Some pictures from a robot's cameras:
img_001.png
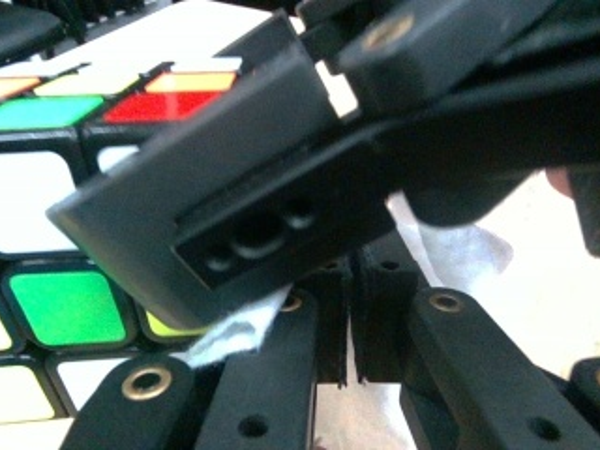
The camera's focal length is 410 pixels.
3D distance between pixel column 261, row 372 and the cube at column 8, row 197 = 1.6 inches
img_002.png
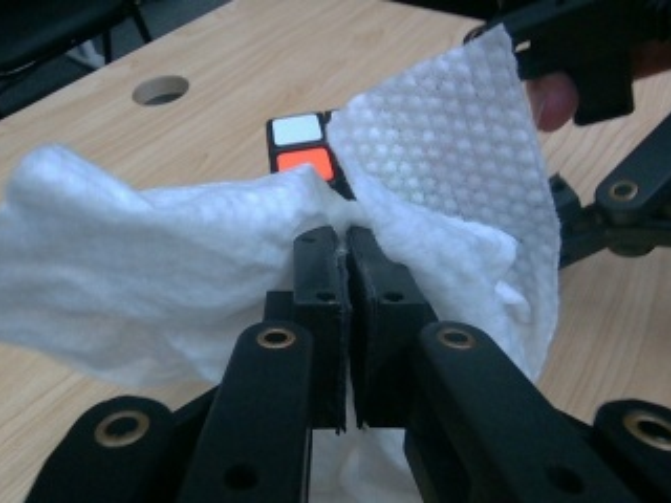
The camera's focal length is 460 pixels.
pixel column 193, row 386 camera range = 8.0 inches
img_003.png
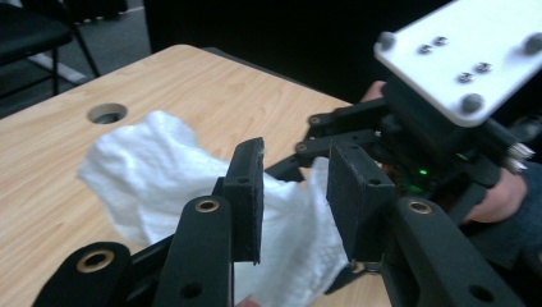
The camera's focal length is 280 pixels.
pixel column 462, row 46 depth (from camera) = 4.5 inches
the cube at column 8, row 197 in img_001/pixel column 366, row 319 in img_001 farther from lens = pixel column 366, row 319 in img_001
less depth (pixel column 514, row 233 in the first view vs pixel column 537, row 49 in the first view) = pixel column 537, row 49 in the first view
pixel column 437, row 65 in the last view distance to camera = 4.5 inches
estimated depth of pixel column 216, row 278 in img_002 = 4.1 inches
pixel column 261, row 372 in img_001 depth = 2.5 inches
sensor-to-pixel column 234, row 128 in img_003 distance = 15.3 inches
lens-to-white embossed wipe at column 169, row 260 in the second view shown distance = 4.0 inches
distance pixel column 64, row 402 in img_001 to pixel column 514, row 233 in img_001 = 8.4 inches
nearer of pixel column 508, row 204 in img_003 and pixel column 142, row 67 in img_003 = pixel column 508, row 204 in img_003
